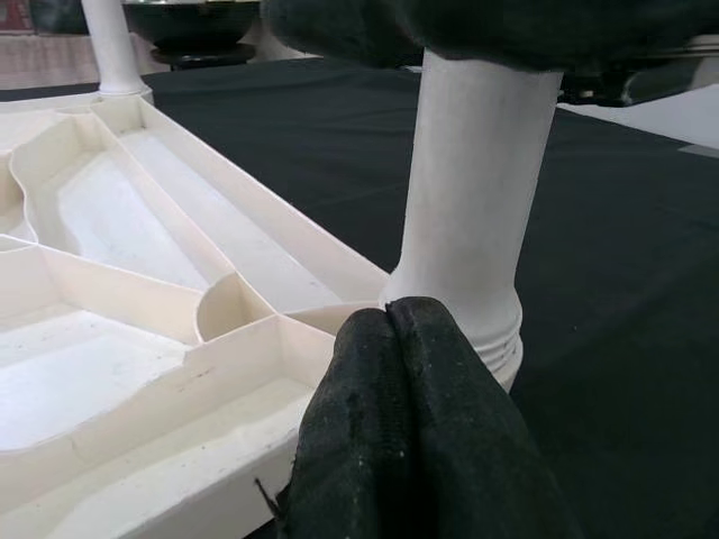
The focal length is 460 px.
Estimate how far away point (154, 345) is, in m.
0.181
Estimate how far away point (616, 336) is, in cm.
20.8
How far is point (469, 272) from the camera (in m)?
0.129
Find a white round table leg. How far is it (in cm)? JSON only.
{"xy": [485, 112], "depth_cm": 10.5}
